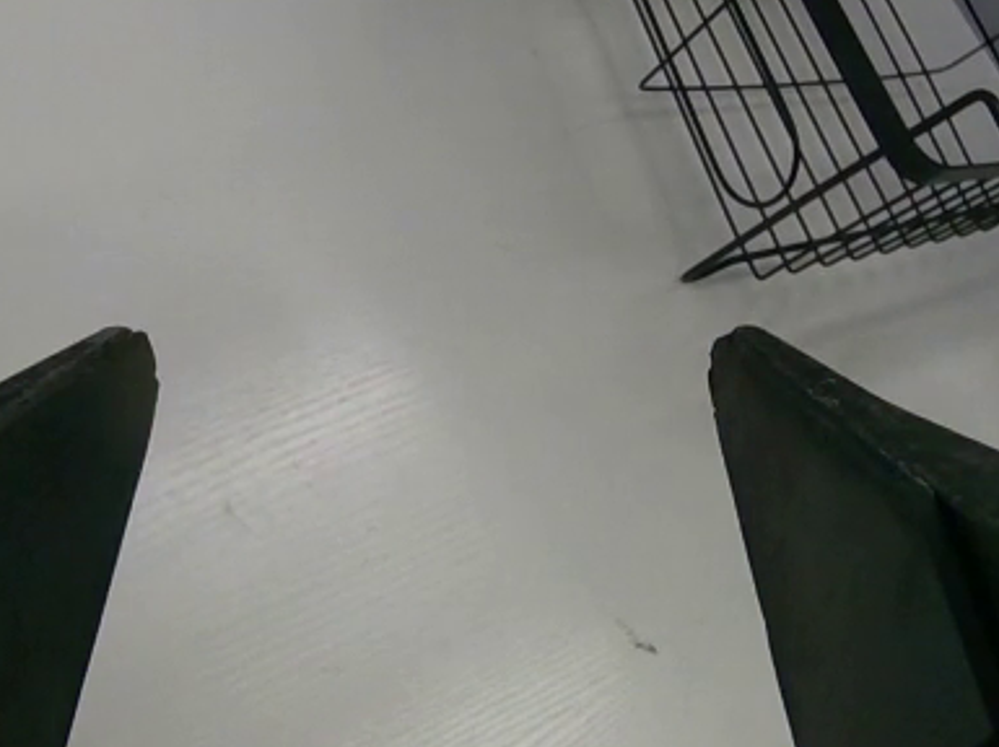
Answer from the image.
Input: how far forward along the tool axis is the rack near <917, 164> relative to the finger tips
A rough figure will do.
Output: Approx. 18 cm.
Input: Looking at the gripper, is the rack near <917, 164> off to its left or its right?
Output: Right.
